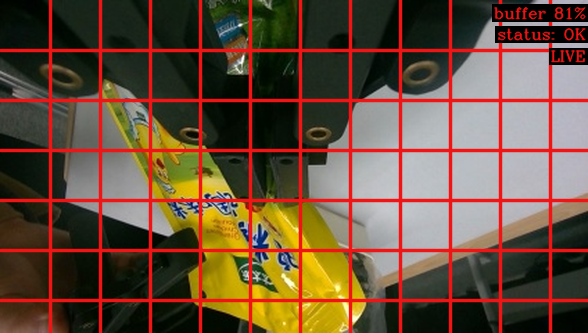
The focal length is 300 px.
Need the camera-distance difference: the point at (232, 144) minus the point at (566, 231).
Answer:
Around -141.6 centimeters, I think.
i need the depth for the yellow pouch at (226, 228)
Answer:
It's 16.8 centimeters away.
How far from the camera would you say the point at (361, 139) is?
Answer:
Close to 30.3 centimeters.
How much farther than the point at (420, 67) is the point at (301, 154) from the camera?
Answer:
I'd say 2.6 centimeters.
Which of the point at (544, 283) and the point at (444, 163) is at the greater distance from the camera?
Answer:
Probably the point at (544, 283).
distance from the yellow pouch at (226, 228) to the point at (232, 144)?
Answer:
9.5 centimeters
